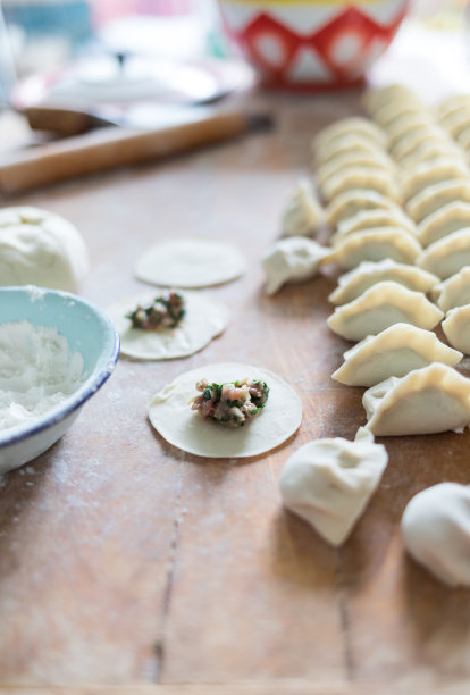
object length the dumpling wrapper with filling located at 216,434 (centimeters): 8.8
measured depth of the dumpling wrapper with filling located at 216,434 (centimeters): 58.7
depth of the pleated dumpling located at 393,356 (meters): 0.608
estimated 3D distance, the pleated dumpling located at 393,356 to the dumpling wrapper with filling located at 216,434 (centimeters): 11.5
